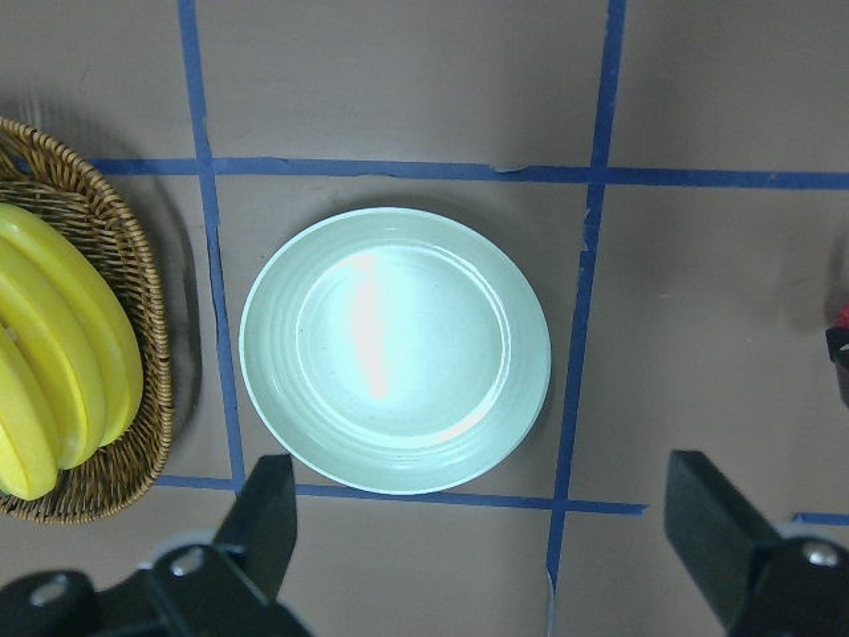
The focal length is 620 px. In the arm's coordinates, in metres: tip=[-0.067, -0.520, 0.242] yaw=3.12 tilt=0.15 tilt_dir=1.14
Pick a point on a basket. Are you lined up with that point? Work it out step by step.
Basket: pixel (45, 178)
Spot straight below the gripper: (483, 256)
Offset right in the picture ~ -0.268 m
Offset up in the picture ~ 0.047 m
Picture right, in the arm's axes = (cos(yaw), sin(yaw)) = (cos(3.12), sin(3.12)) = (-1.000, 0.022)
Picture up, in the arm's axes = (-sin(yaw), cos(yaw)) = (-0.022, -1.000)
Move = offset right * picture right + offset up * picture up = -0.268 * (-1.000, 0.022) + 0.047 * (-0.022, -1.000) = (0.267, -0.053) m
Target = tip + move = (-0.067, -0.520) + (0.267, -0.053) = (0.200, -0.573) m
Length of the move = sqrt(0.267**2 + (-0.053)**2) = 0.272 m
Lined up (within 0.02 m)? 0.272 >= 0.02, so no
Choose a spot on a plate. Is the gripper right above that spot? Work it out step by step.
Plate: pixel (395, 345)
Spot straight below the gripper: (483, 256)
Offset right in the picture ~ -0.057 m
Offset up in the picture ~ -0.064 m
Picture right, in the arm's axes = (cos(yaw), sin(yaw)) = (cos(3.12), sin(3.12)) = (-1.000, 0.022)
Picture up, in the arm's axes = (-sin(yaw), cos(yaw)) = (-0.022, -1.000)
Move = offset right * picture right + offset up * picture up = -0.057 * (-1.000, 0.022) + (-0.064) * (-0.022, -1.000) = (0.058, 0.063) m
Target = tip + move = (-0.067, -0.520) + (0.058, 0.063) = (-0.009, -0.457) m
Length of the move = sqrt(0.058**2 + 0.063**2) = 0.086 m
Lined up (within 0.02 m)? 0.086 >= 0.02, so no
